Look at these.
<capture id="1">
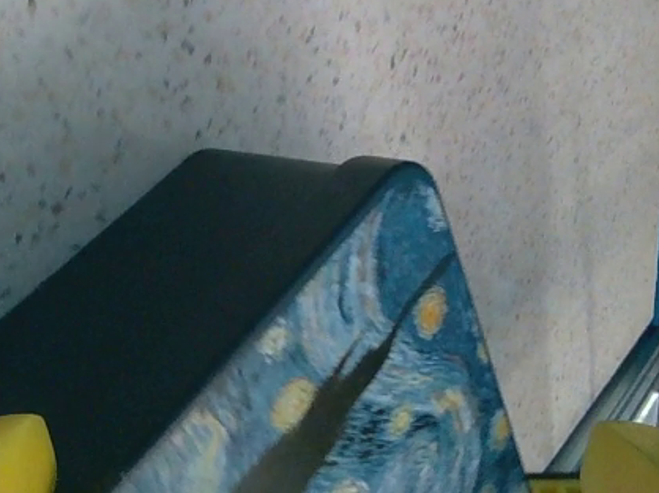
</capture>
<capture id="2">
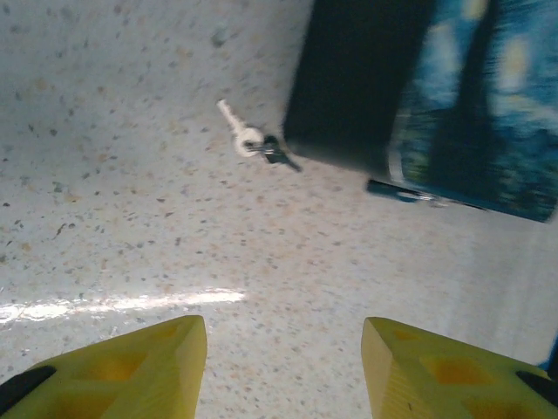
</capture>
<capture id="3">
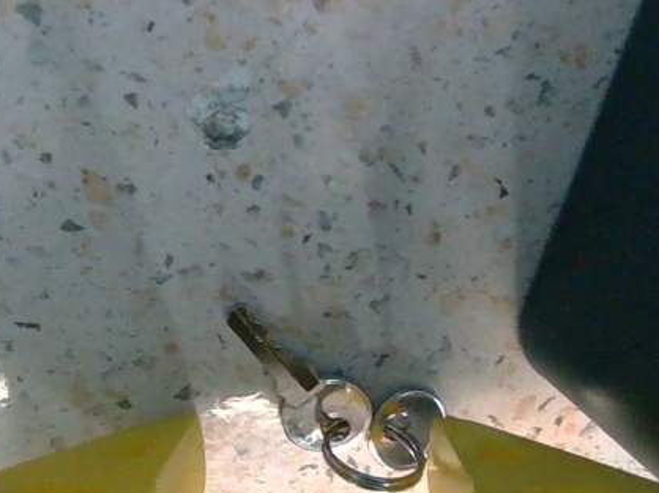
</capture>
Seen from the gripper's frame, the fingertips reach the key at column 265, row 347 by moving 0.7 cm to the left, 1.6 cm up and 0.4 cm forward.
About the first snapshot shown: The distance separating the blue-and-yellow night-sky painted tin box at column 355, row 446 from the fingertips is 4.9 cm.
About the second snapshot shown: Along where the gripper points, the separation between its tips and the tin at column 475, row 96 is 7.3 cm.
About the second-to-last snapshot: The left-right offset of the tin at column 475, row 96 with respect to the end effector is 7.5 cm to the right.
